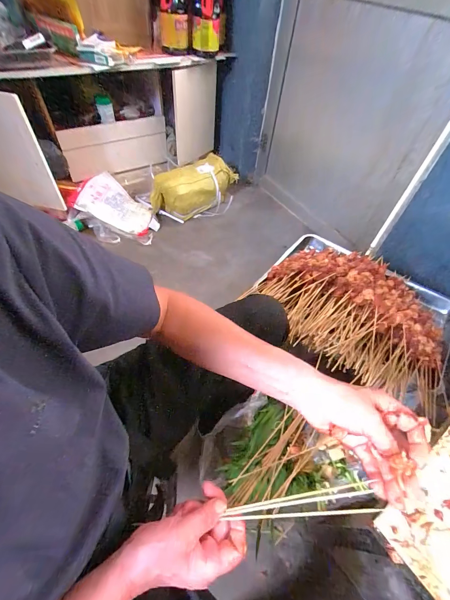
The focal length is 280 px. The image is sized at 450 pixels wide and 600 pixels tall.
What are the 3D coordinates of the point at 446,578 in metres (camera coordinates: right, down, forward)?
(0.209, 0.263, 0.260)

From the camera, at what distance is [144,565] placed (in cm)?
27.9

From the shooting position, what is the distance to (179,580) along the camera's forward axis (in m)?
0.277

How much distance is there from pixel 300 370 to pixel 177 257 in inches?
35.77

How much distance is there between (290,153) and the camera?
1.448m

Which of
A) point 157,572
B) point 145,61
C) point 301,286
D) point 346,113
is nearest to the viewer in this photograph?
point 157,572

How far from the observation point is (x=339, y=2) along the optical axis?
905 mm

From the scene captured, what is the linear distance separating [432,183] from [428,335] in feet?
1.823

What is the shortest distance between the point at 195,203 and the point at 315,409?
1.127m

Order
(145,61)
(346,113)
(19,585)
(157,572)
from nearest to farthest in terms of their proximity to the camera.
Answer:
(19,585) < (157,572) < (145,61) < (346,113)

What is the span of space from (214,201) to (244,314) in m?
0.991

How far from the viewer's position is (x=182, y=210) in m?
1.305

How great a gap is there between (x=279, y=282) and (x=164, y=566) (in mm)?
573

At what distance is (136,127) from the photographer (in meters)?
1.172

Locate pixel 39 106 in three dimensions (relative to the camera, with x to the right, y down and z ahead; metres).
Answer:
(-0.663, -0.692, 0.983)

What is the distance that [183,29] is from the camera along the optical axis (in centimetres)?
99.3

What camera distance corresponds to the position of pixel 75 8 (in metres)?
0.871

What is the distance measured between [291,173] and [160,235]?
781 mm

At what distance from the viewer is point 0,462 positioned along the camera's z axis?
18.6 centimetres

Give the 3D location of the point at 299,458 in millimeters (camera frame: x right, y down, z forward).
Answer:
(140, 295, 513)

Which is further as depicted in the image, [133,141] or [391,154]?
[133,141]

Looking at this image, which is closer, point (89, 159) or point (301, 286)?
point (301, 286)

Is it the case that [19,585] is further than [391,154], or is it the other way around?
[391,154]
